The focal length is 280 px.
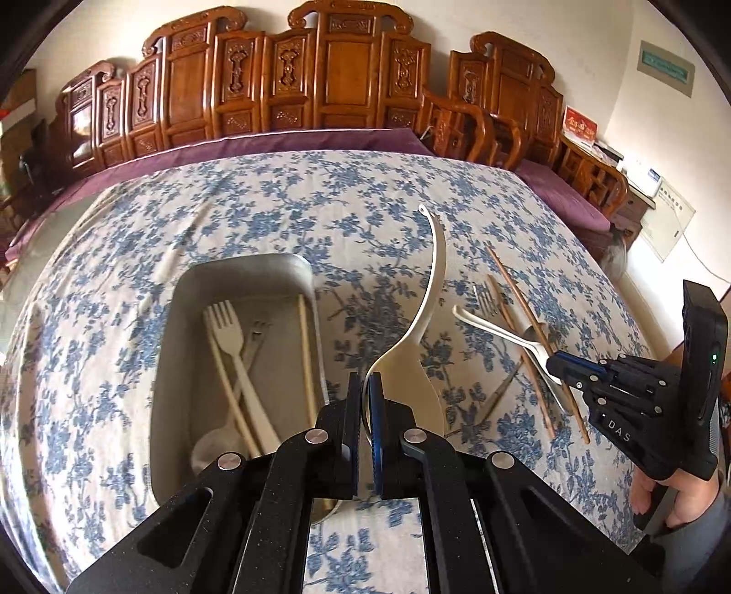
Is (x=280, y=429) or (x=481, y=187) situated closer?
(x=280, y=429)

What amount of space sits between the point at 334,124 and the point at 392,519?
125.6cm

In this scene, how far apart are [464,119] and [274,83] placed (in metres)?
0.772

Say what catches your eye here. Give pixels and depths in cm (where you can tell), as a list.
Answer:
- cream fork (228, 329): 23.0 cm
- grey bin (182, 347): 19.7 cm
- floral-cloth counter (256, 205): 37.4 cm
- small metal fork (256, 333): 24.1 cm
- cream serving spoon (411, 365)

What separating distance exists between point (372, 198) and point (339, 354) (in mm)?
275

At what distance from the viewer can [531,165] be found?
1.031m

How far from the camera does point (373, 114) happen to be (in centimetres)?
97.9

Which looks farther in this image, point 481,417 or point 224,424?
point 481,417

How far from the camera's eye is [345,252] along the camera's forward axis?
32.4 centimetres

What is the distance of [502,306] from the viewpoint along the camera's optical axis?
11.56 inches

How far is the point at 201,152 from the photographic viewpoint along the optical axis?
2.616 ft

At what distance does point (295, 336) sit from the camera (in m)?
0.244

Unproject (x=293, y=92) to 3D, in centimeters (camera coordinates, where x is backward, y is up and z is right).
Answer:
(-86.7, 89.3, -29.4)

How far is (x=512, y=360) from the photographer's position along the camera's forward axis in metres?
0.253

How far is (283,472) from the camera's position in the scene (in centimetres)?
6.2

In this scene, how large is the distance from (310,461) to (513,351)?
255 mm

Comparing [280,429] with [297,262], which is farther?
[297,262]

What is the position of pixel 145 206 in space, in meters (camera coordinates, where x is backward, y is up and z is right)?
(-0.369, 0.190, -0.398)
